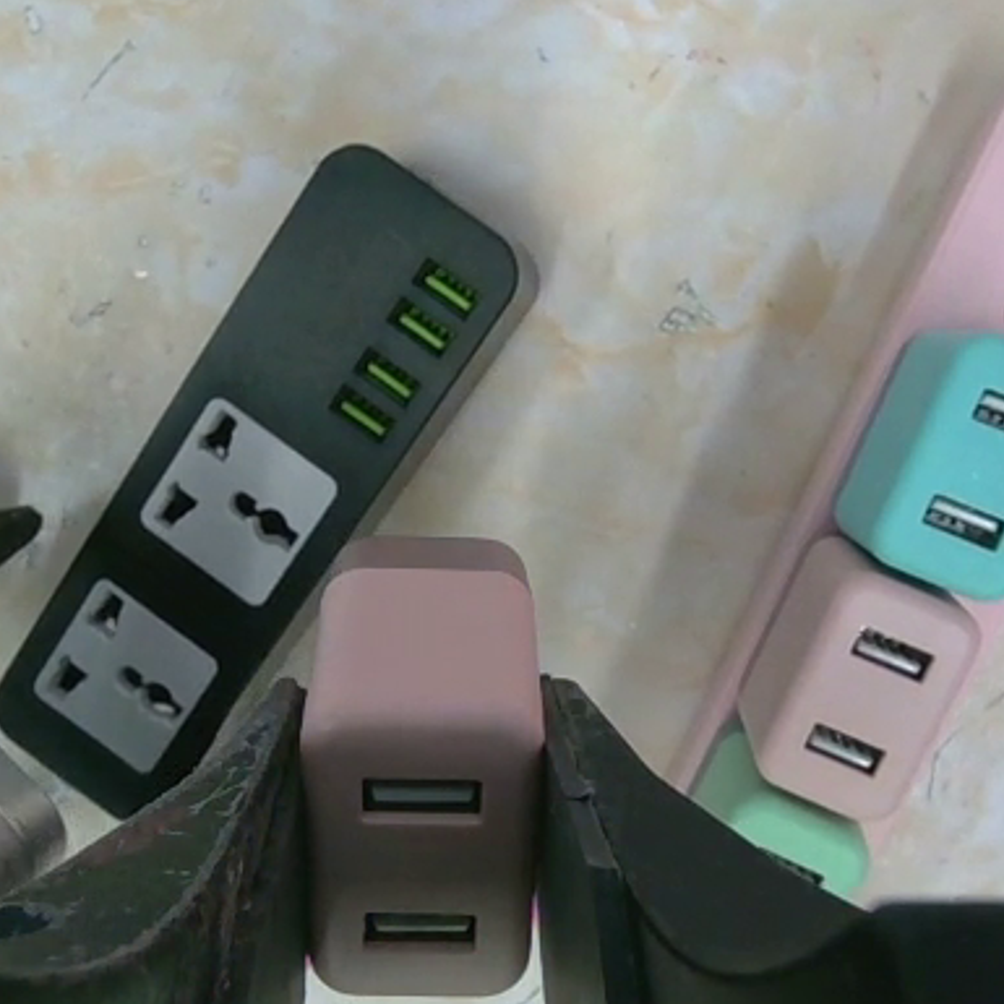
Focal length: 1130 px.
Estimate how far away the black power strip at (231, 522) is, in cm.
25.4
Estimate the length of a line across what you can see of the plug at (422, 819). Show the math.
True size ≈ 5.6 cm
Endpoints: (422, 538), (422, 994)
Size in the image = 994 − 538 = 456 px
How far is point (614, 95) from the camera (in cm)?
24.7
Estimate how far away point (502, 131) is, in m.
0.25
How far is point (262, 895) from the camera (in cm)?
8.1
